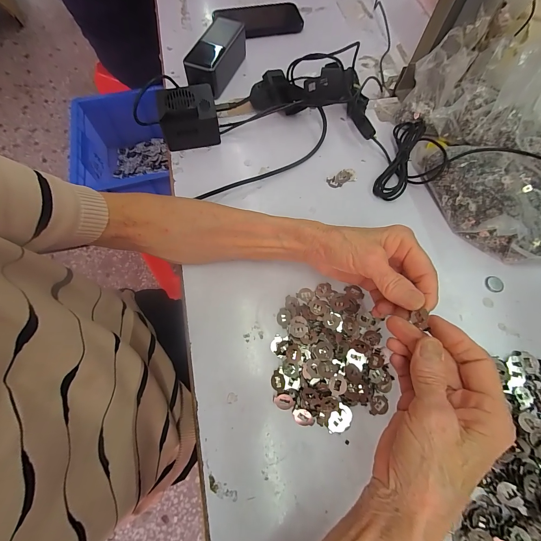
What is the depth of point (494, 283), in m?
0.312
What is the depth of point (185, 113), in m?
0.347
